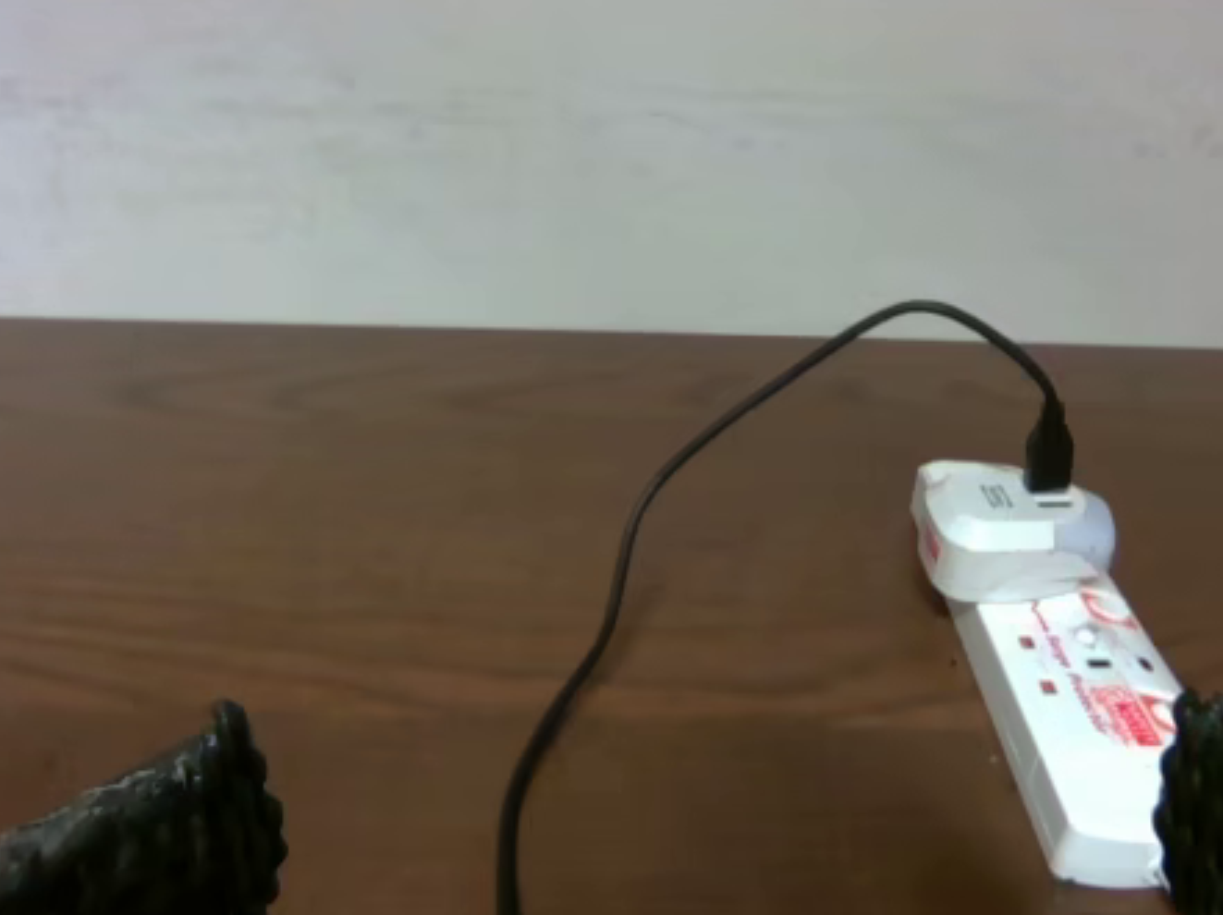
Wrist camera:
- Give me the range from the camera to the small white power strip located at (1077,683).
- Approximately 30.1 cm.
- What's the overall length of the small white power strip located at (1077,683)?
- Roughly 15.6 cm.
